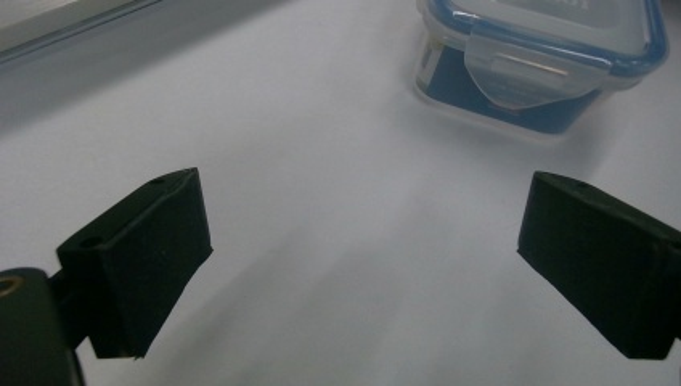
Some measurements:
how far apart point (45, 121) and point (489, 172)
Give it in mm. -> 197 mm.
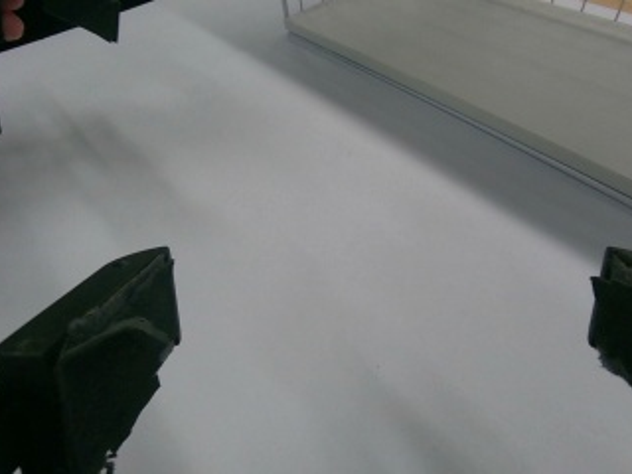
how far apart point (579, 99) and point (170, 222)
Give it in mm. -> 250 mm.
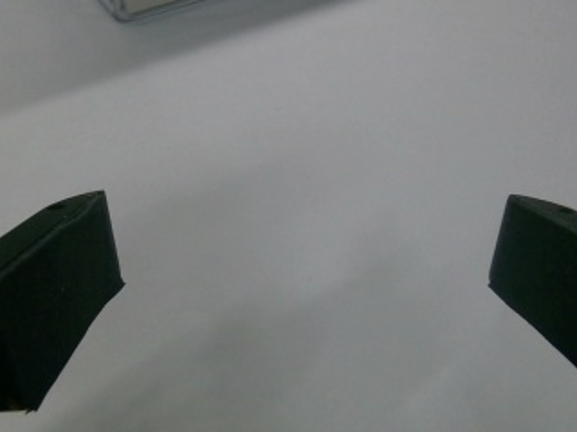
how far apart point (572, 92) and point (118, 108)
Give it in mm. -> 249 mm.
